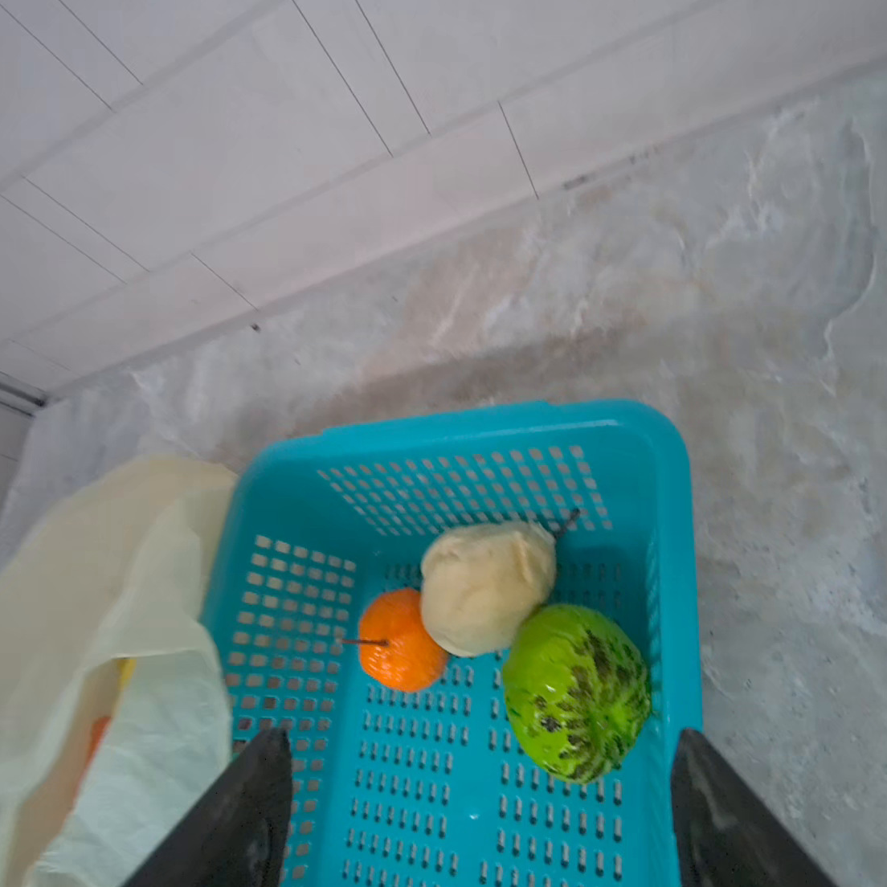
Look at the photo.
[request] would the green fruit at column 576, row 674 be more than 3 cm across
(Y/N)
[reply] Y.
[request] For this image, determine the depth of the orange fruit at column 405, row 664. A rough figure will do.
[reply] 31 cm.
